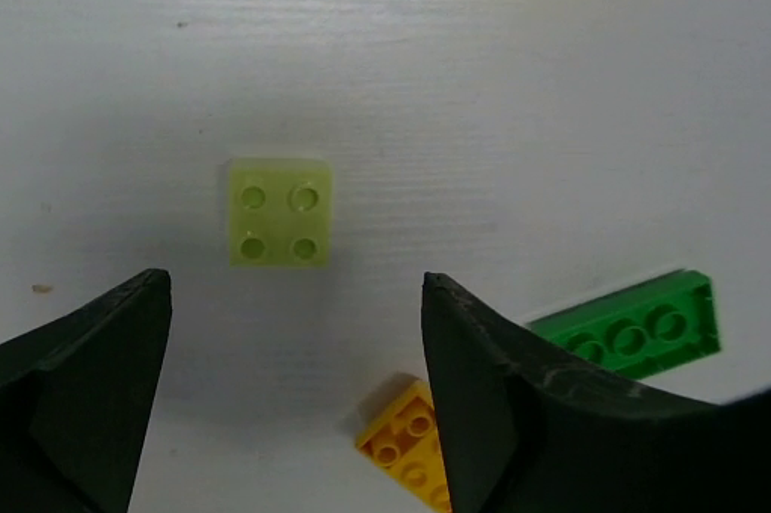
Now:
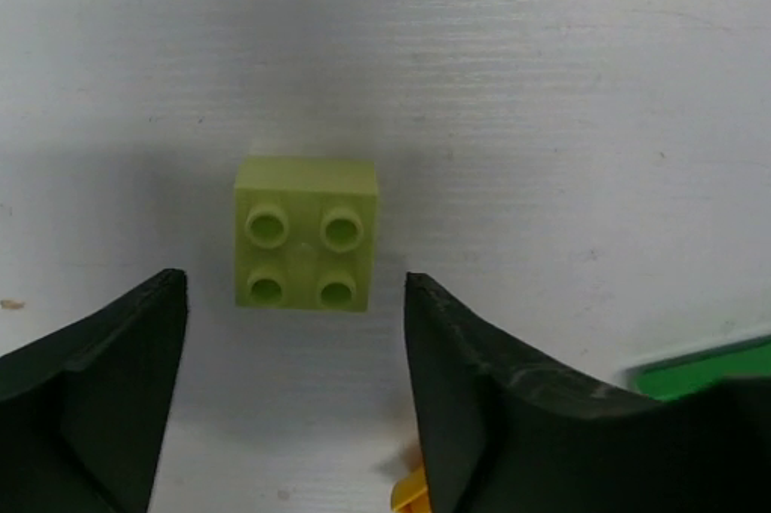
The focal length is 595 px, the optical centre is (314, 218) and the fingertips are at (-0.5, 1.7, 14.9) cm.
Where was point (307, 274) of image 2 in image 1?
[282, 233]
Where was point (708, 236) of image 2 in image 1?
[570, 208]
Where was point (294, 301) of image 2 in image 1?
[273, 255]
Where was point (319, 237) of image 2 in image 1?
[291, 203]
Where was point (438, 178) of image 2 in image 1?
[373, 171]
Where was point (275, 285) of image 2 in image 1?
[259, 243]
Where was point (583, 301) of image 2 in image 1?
[488, 263]
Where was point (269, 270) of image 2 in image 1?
[255, 231]
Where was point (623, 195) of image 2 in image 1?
[506, 179]
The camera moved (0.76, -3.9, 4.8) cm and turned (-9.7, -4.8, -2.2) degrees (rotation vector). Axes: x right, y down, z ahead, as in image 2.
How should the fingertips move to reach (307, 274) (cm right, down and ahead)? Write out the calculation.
Match in image 1: (282, 233)
Lens distortion: small
Corrected for the turn = (282, 233) rotated by (9.7, 4.8, 2.2) degrees = (333, 131)
Shift in y = 131 - 274 = -143 px
Pixels from centre = 131 - 218 = -87 px
Depth = (focal length * move down - pixels from centre * move ahead) / shift = (595 * (-3.9) - (-87) * 4.8) / (-143) = (-2320.5 - (-417.6)) / (-143) = -1902.9 / (-143) = 13.3 cm
Right of the camera = (x - centre x) * depth / focal length = (307 - 314) * 13.3 / 595 = -0.2 cm
Down from the camera = (y - centre y) * depth / focal length = (274 - 218) * 13.3 / 595 = 1.3 cm
From the fingertips = (right, down, depth) - fingertips = (-0.2, 1.3, 13.3) - (-0.5, 1.7, 14.9) = (0.3, -0.4, -1.6) cm
Is that point where the fingertips would close? maybe
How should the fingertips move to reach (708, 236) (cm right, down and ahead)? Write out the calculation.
Match in image 1: (570, 208)
Lens distortion: small
Corrected for the turn = (570, 208) rotated by (9.7, 4.8, 2.2) degrees = (639, 115)
Shift in y = 115 - 236 = -121 px
Pixels from centre = 115 - 218 = -103 px
Depth = (focal length * move down - pixels from centre * move ahead) / shift = (595 * (-3.9) - (-103) * 4.8) / (-121) = (-2320.5 - (-494.4)) / (-121) = -1826.1 / (-121) = 15.1 cm
Right of the camera = (x - centre x) * depth / focal length = (708 - 314) * 15.1 / 595 = 10.0 cm
Down from the camera = (y - centre y) * depth / focal length = (236 - 218) * 15.1 / 595 = 0.5 cm
From the fingertips = (right, down, depth) - fingertips = (10.0, 0.5, 15.1) - (-0.5, 1.7, 14.9) = (10.5, -1.2, 0.2) cm
Is that point where the fingertips would close? no
